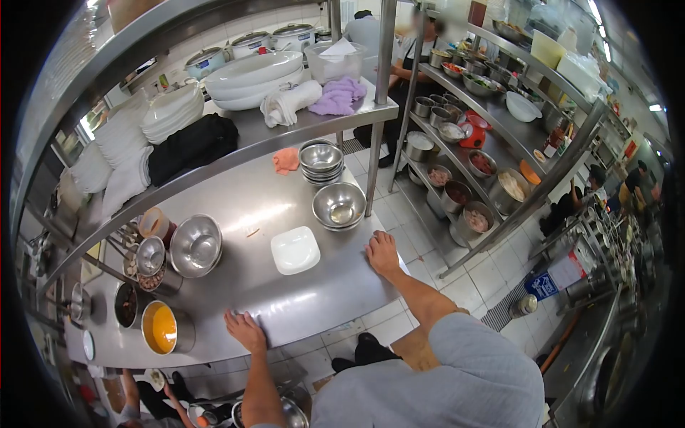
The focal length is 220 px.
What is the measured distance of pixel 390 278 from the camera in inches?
24.58

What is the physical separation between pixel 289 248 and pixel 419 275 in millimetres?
1220

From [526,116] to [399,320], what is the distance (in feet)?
4.443

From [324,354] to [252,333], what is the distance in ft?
3.268

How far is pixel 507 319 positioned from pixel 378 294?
63.69 inches

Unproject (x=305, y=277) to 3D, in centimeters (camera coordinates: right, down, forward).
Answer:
(-13.7, 21.4, 71.3)

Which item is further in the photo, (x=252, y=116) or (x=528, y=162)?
(x=528, y=162)

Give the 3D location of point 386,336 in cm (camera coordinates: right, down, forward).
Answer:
(27.8, 82.3, 129.2)

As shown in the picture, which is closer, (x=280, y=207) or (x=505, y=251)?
(x=280, y=207)

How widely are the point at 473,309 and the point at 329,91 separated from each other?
1821 millimetres

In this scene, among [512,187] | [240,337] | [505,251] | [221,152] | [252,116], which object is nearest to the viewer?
[221,152]

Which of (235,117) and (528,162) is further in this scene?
(528,162)

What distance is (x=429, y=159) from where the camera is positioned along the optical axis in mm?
1486

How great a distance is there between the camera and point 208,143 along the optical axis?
0.306 m

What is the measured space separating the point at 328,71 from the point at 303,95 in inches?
5.04

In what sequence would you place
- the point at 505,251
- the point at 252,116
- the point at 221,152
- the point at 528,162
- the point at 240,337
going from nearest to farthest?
the point at 221,152 → the point at 252,116 → the point at 240,337 → the point at 528,162 → the point at 505,251

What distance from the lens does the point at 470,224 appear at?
1.073 meters

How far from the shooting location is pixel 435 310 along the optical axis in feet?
1.268

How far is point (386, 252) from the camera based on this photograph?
0.669 meters

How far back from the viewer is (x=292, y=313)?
0.641 meters

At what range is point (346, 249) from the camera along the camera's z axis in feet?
2.457

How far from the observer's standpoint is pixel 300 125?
1.230ft

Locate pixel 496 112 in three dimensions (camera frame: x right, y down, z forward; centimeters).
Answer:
(69.7, -47.0, 75.6)
